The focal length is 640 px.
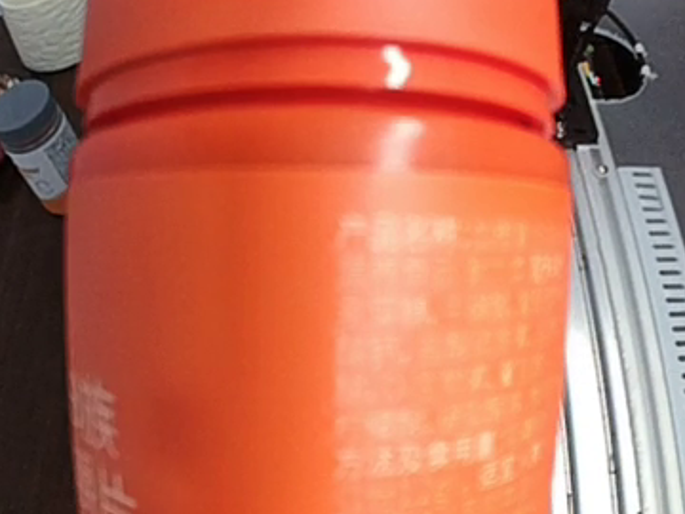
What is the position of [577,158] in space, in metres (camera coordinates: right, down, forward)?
(0.187, -0.076, 0.481)

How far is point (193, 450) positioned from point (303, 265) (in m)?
0.016

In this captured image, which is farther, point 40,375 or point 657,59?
point 657,59

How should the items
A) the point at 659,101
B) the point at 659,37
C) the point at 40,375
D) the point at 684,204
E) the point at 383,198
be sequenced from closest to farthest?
1. the point at 383,198
2. the point at 40,375
3. the point at 684,204
4. the point at 659,101
5. the point at 659,37

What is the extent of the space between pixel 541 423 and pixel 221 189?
0.033 m

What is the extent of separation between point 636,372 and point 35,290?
1.439 ft

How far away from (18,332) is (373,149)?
46.7 cm

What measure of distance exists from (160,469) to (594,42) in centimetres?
60.4

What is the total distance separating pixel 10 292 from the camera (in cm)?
45.4

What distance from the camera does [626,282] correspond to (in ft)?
1.394

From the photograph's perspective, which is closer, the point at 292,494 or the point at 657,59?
the point at 292,494

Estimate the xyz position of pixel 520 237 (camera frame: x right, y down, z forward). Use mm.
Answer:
(14, -1, 48)

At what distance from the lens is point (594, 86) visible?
522 millimetres

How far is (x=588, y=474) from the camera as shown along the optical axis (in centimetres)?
36.1

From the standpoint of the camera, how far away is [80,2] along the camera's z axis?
54.8 cm

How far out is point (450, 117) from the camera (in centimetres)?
4.6

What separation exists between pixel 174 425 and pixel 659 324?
0.430 metres

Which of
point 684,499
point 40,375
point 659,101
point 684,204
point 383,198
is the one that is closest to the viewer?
point 383,198

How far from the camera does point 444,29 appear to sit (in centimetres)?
4.5

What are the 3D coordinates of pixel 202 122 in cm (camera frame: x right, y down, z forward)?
(-1.0, -1.0, 4.5)

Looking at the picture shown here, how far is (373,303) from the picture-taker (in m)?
0.043

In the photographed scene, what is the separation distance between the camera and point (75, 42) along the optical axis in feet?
1.849
